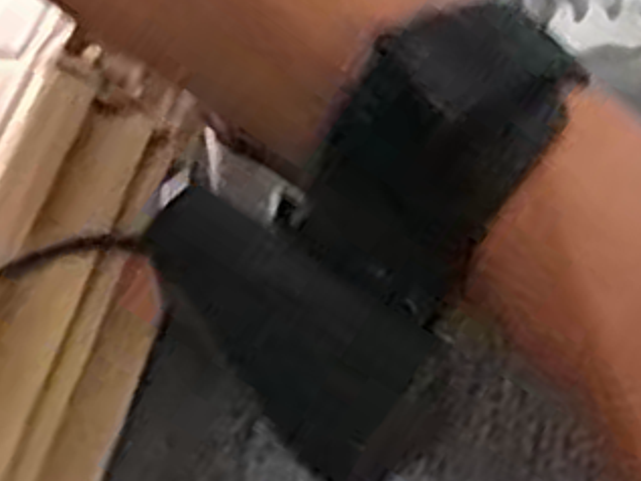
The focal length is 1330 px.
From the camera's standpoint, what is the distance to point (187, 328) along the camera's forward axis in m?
0.500

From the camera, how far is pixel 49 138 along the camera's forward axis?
0.489m

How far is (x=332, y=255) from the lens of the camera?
27.4 cm

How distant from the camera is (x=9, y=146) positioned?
490mm

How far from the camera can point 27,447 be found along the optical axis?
0.420 meters

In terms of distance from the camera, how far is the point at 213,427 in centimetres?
48.3

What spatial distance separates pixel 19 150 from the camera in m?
0.488
